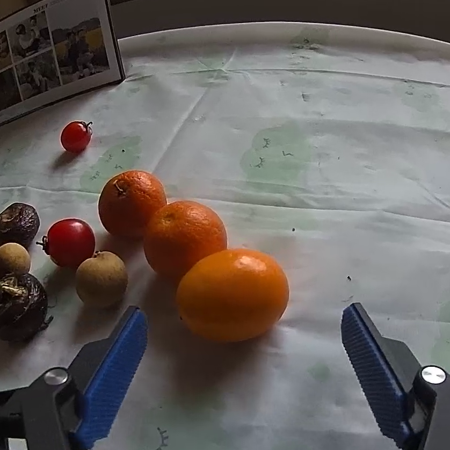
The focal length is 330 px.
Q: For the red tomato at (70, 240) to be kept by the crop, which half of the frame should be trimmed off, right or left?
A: right
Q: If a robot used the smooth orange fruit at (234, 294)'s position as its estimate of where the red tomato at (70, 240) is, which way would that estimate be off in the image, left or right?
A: right
